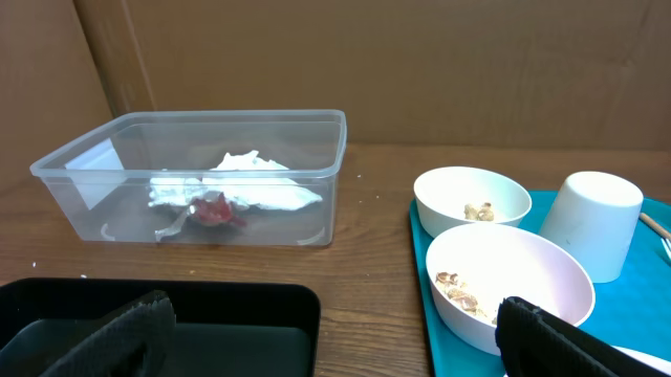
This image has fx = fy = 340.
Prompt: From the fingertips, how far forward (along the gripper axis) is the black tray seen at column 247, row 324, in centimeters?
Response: About 13.3 centimeters along the axis.

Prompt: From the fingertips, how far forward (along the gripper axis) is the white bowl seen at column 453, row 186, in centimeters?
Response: About 31.2 centimeters along the axis.

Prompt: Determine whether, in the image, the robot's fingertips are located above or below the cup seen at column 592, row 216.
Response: The robot's fingertips appear below the cup seen at column 592, row 216 in the image.

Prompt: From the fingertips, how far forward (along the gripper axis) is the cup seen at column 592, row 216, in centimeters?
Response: About 18.4 centimeters along the axis.

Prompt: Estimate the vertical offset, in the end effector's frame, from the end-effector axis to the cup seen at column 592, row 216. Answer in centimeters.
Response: The up/down offset of the cup seen at column 592, row 216 from the tool axis, in the end effector's frame, is 7.8 centimeters down.

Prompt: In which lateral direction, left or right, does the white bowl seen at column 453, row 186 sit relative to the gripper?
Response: Going by the photo, right.

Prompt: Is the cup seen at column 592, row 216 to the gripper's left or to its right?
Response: Right!

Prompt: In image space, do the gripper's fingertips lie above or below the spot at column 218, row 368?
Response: In the frame, the gripper's fingertips are above the spot at column 218, row 368.

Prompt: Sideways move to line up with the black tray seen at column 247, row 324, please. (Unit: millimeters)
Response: 74 millimeters to the left to line up with the black tray seen at column 247, row 324.

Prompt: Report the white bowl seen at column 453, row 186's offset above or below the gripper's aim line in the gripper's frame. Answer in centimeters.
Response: The TCP, moving up or down in the gripper's frame to center on the white bowl seen at column 453, row 186, needs to go 11.1 centimeters down.

